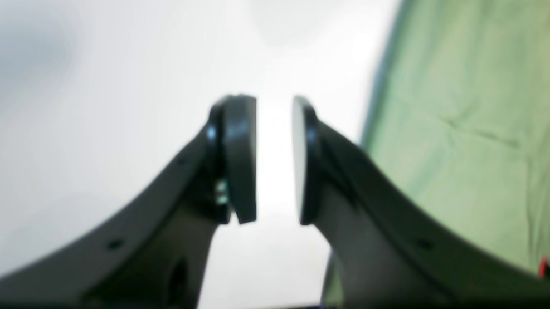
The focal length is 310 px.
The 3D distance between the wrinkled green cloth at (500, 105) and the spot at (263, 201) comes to 36.6cm.
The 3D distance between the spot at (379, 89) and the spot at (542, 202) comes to 45.9cm.
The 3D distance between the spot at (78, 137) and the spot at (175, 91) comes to 6.0cm.
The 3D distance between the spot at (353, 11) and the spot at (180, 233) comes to 24.9cm.
